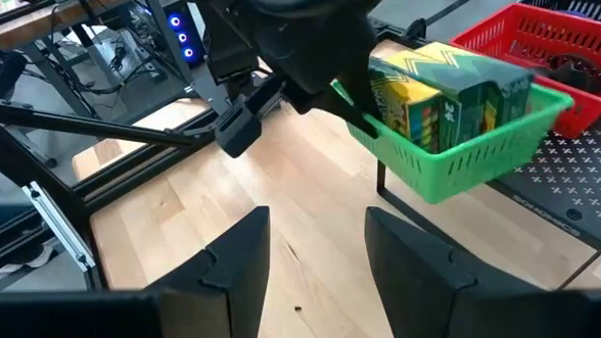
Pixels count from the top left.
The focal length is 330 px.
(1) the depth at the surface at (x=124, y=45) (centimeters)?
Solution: 243.8 cm
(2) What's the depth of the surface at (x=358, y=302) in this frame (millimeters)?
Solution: 405 mm
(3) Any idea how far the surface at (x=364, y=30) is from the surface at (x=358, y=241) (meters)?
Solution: 0.310 m
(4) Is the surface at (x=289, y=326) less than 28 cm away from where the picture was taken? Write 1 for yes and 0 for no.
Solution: 0
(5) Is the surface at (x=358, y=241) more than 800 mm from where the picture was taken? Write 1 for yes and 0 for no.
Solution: 0
